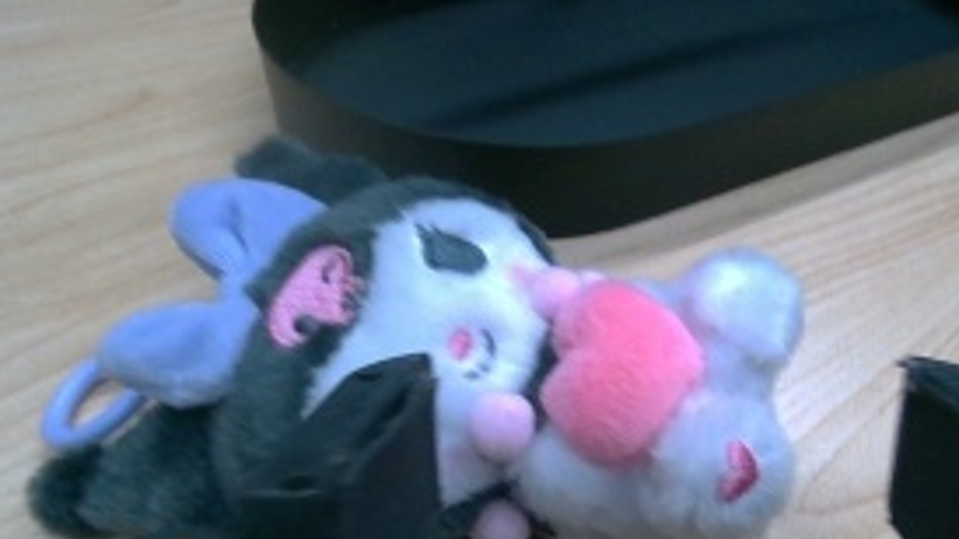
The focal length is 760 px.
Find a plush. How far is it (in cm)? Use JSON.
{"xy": [614, 442], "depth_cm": 11.3}
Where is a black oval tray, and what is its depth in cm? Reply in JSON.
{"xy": [596, 78], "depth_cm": 27.0}
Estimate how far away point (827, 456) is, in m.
0.17
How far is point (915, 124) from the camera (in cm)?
26.8
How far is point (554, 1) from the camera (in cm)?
30.6
